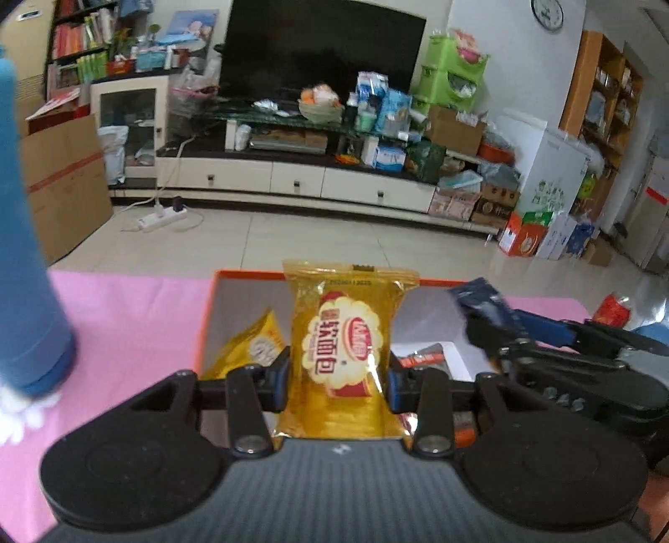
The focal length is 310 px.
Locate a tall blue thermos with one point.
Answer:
(25,251)

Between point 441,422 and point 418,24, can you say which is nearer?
point 441,422

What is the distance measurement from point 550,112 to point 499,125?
2.295 feet

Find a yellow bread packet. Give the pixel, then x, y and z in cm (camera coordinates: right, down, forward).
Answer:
(343,351), at (0.0, 3.1, 12.9)

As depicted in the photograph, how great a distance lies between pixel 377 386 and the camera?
0.122m

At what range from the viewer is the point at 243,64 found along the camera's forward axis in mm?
1266

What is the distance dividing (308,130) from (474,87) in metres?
1.047

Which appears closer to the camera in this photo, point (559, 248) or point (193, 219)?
point (193, 219)

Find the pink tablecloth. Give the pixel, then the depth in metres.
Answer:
(126, 318), 0.308 metres

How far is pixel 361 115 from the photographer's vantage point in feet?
4.433

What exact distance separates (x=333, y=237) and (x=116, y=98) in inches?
53.42

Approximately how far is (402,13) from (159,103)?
4.242ft

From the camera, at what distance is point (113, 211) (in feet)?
3.831

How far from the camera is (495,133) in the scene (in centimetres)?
148.5

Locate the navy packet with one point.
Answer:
(481, 297)

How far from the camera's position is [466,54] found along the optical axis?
4.384ft

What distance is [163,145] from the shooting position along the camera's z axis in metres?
1.227

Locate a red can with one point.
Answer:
(613, 307)

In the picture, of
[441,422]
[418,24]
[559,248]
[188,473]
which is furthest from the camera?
[559,248]

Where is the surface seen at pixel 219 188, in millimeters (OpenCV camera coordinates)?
(-579, -411, 1323)

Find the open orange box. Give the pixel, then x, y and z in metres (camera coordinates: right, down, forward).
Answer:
[213, 301], at (-0.105, 0.020, 0.234)

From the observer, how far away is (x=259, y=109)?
132.3cm

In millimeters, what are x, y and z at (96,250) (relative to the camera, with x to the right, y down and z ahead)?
(-1014, -108, 971)
